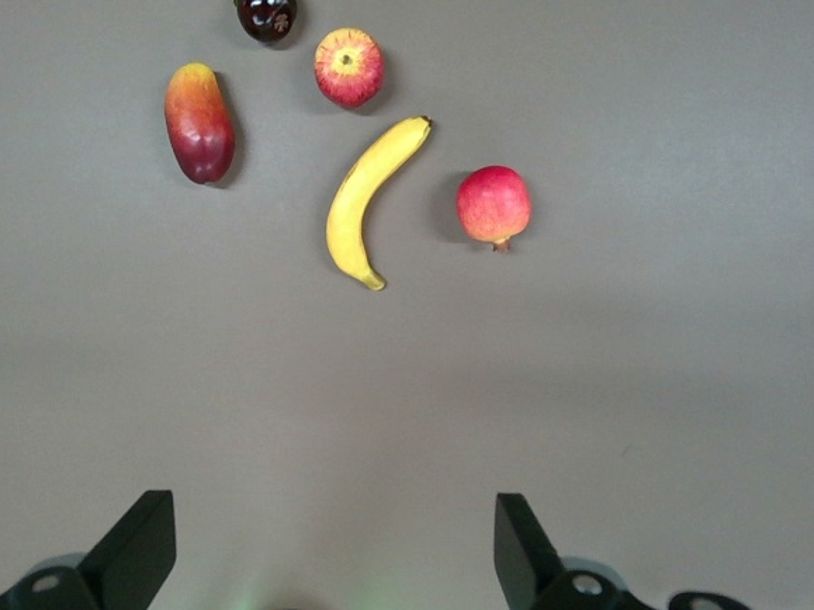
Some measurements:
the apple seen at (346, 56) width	6.7 cm.
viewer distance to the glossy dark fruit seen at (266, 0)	52.9 cm.
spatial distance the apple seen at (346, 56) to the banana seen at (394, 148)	9.9 cm.
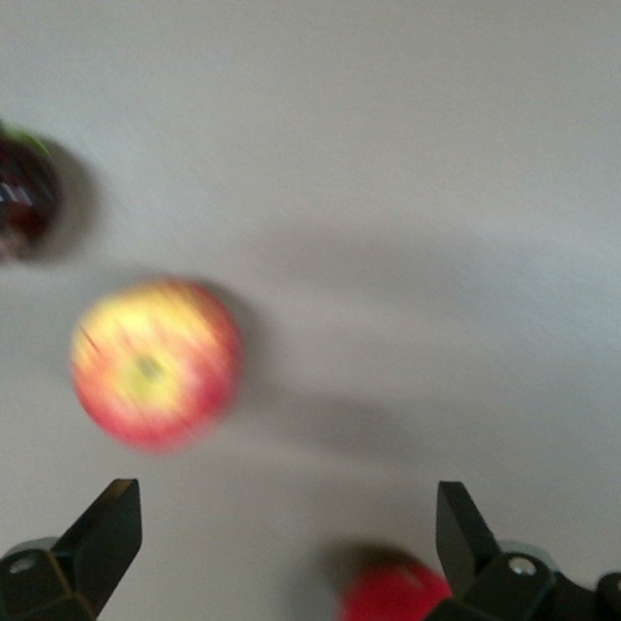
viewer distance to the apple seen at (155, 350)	20.3 cm.
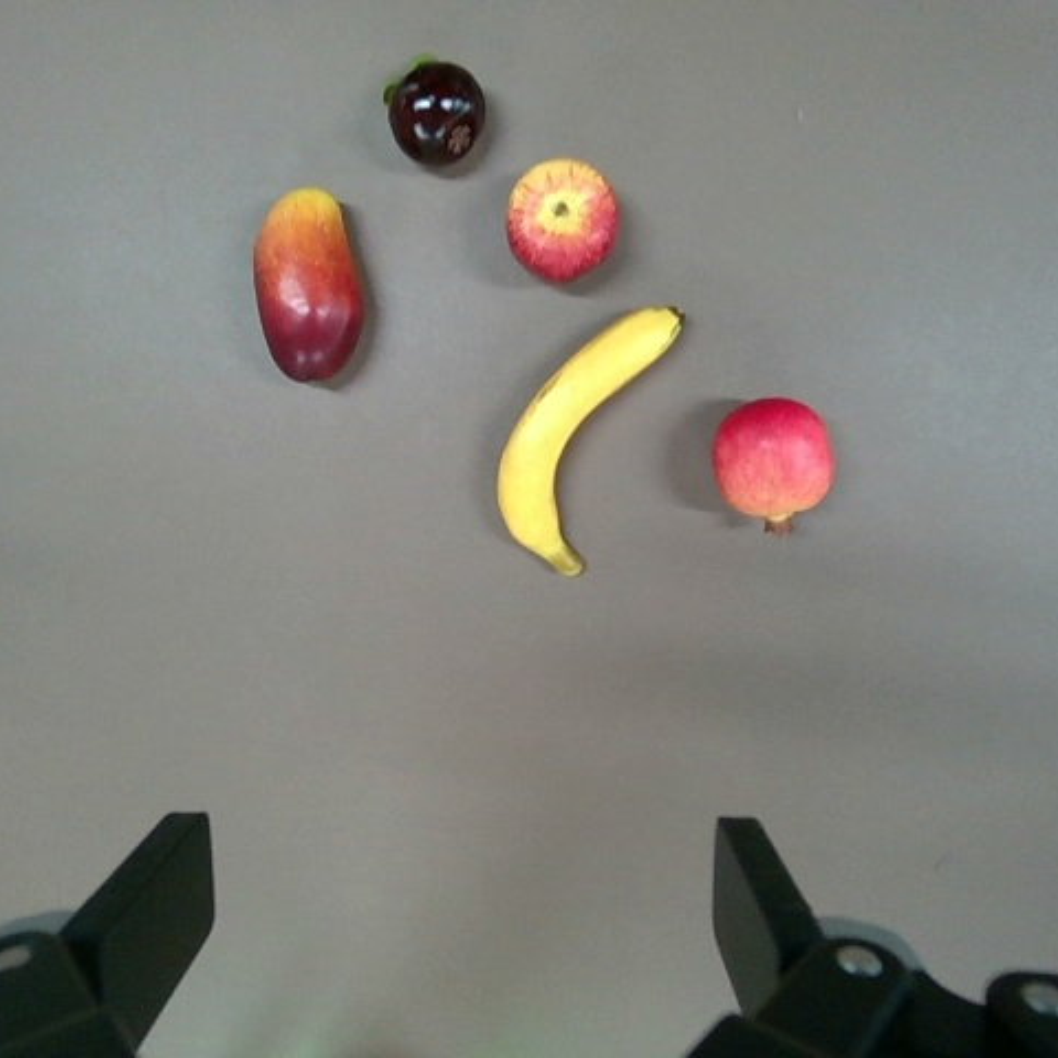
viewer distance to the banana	55.0 cm.
